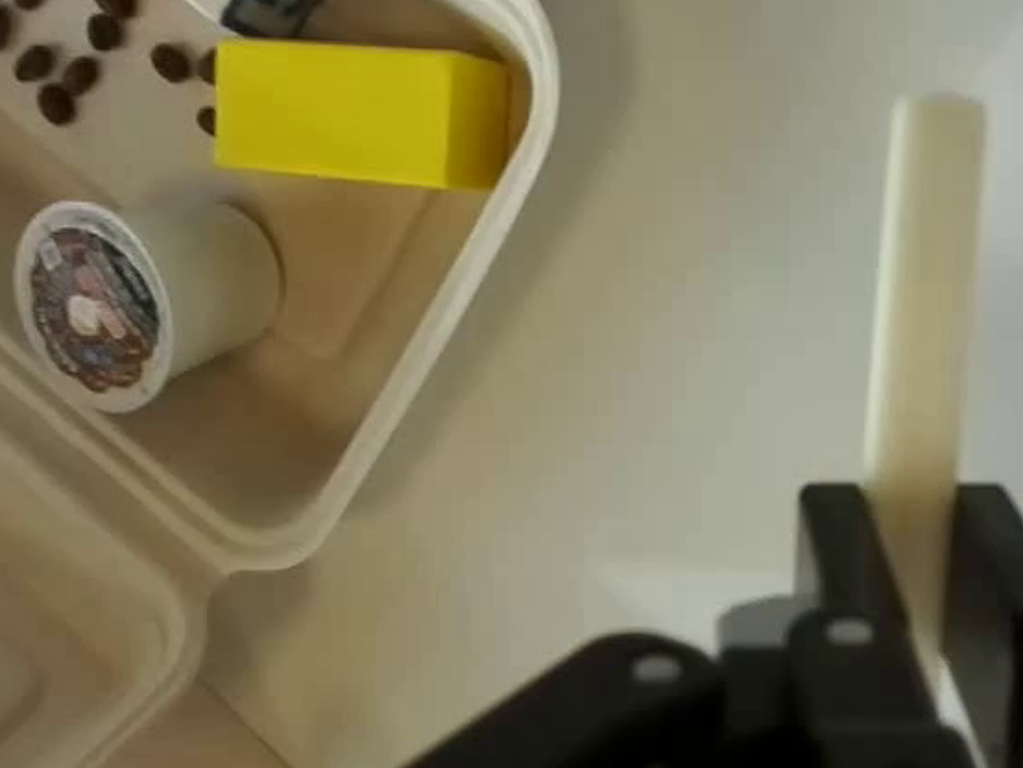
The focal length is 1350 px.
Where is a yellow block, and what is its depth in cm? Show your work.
Location: (335, 109)
Edge pixels: (356, 179), (366, 47)
Apparent size = √((366 − 356)² + (179 − 47)²) = 132 px
True size ≈ 2.9 cm
Distance from the camera = focal length × true size ÷ apparent size = 1350 × 2.9 ÷ 132 = 29.7 cm
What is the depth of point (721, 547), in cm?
33.0
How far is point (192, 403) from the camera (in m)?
0.350
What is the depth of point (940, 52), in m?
0.294
